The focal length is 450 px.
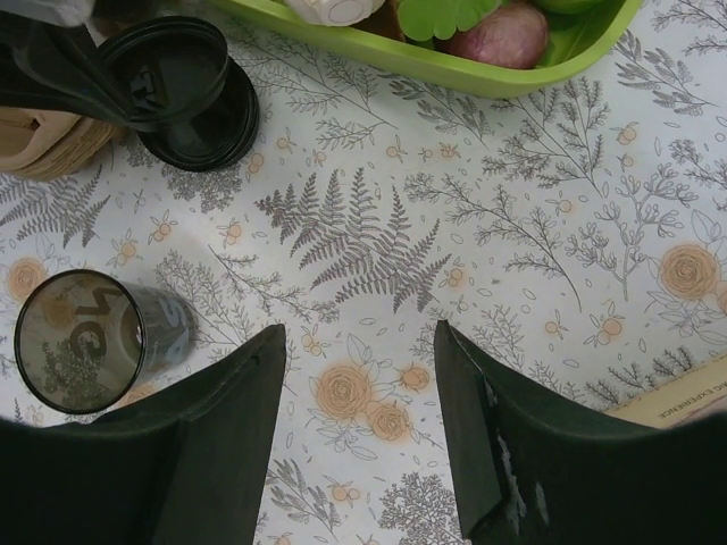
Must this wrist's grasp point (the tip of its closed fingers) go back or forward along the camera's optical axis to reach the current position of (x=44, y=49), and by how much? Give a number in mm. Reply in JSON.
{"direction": "forward", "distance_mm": 27}

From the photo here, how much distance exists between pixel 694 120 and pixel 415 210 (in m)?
0.21

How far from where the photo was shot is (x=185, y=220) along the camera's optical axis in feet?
1.20

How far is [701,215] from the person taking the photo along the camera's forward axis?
0.32 meters

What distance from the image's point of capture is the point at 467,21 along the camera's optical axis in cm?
22.7

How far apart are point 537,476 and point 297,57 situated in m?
0.37

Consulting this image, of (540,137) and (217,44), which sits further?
(540,137)

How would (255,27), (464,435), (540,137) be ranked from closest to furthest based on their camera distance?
(464,435) → (540,137) → (255,27)

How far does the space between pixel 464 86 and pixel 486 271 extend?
0.13m

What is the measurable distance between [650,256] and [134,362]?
40.1 centimetres

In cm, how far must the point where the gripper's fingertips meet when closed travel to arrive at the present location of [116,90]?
19.6

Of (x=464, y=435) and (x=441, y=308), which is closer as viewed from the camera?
(x=464, y=435)

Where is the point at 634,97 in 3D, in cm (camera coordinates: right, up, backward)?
(19.8, 13.2, -32.3)

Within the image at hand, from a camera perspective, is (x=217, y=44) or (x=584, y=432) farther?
(x=217, y=44)

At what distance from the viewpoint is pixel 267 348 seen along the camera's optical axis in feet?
0.40

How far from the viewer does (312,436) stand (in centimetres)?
34.5

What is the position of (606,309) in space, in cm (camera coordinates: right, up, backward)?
(17.5, -2.3, -32.1)

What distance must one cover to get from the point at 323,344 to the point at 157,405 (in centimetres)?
26.7

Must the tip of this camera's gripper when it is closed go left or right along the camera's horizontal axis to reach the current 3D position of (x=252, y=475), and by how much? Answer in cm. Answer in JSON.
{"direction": "left", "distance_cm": 2.5}

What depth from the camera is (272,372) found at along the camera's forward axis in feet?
0.42

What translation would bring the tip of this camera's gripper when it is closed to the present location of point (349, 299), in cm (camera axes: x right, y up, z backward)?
(-1.0, 0.2, -19.6)

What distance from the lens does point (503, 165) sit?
0.33 metres

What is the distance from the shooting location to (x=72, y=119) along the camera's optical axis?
0.984ft

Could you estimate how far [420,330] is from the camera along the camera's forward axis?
0.34m

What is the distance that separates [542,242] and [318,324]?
0.18 m

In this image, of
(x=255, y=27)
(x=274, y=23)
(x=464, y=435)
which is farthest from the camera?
(x=255, y=27)

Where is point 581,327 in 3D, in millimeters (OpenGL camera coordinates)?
(158, -36, -322)
